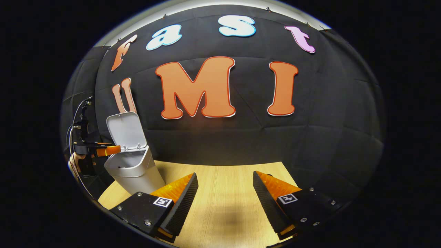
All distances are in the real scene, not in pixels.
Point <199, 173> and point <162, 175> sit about 26.9 cm from each other.
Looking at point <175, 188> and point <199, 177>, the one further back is point <199, 177>.
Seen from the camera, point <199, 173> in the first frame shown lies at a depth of 67.1 cm.
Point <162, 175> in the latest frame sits 63.0 cm from the camera.
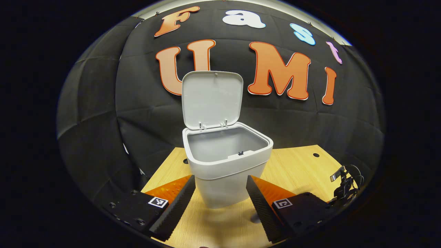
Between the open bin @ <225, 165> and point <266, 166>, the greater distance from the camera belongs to point <266, 166>.
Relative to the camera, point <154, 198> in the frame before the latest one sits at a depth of 6.3 cm.
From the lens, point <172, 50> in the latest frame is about 38.1 cm away.
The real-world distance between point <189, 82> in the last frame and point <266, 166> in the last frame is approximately 58.9 cm.
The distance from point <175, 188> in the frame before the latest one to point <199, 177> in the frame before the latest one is 62.4 cm.
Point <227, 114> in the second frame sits 39.1 cm from the camera.
